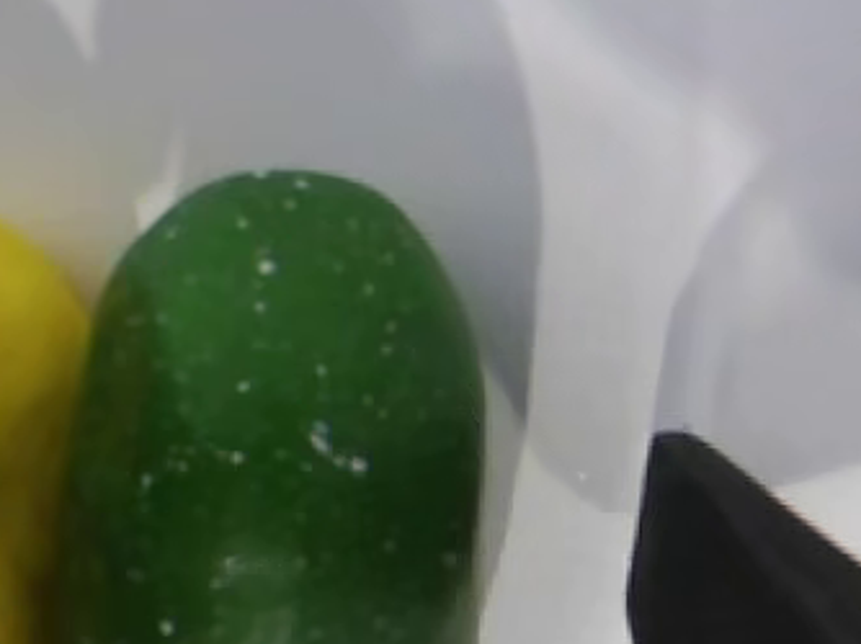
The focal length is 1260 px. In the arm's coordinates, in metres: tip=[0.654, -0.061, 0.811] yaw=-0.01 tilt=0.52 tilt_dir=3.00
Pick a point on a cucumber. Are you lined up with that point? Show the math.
Cucumber: at (266, 588)
Spot straight below the gripper: (285, 524)
Offset right in the image ~ 0.004 m
Offset up in the image ~ 0.000 m
Image right, in the arm's axes = (cos(yaw), sin(yaw)) = (cos(-0.01), sin(-0.01)) = (1.000, -0.010)
Image up, in the arm's axes = (-sin(yaw), cos(yaw)) = (0.010, 1.000)
Move = offset right * image right + offset up * image up = 0.004 * (1.000, -0.010) + 0.000 * (0.010, 1.000) = (0.004, 0.000) m
Goal = tip + move = (0.654, -0.061) + (0.004, 0.000) = (0.658, -0.061) m
Length of the move = sqrt(0.004**2 + 0.000**2) = 0.004 m
Lined up (within 0.02 m)? 0.004 < 0.02, so yes
